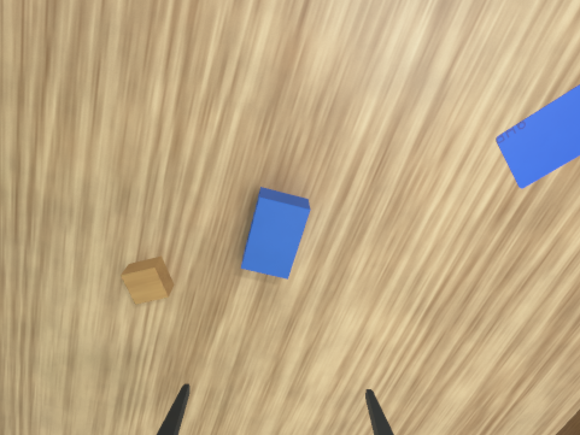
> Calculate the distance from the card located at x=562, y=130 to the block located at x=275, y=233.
About 0.242 metres apart.
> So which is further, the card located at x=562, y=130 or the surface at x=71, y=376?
I'd go with the surface at x=71, y=376.
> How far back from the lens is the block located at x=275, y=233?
The block located at x=275, y=233 sits about 0.306 metres away.
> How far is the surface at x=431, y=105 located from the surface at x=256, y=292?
About 0.223 metres, straight-line.
